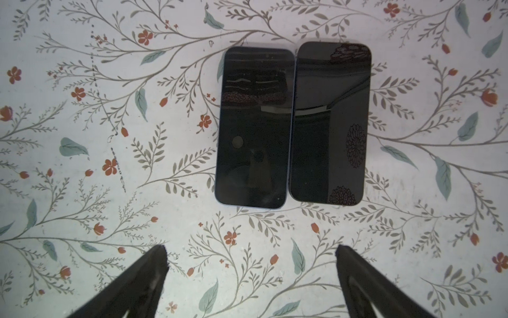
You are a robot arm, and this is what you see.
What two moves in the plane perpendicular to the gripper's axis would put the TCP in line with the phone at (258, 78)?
right: 5 millimeters, up: 73 millimeters
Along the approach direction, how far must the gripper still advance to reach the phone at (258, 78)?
around 130 millimeters
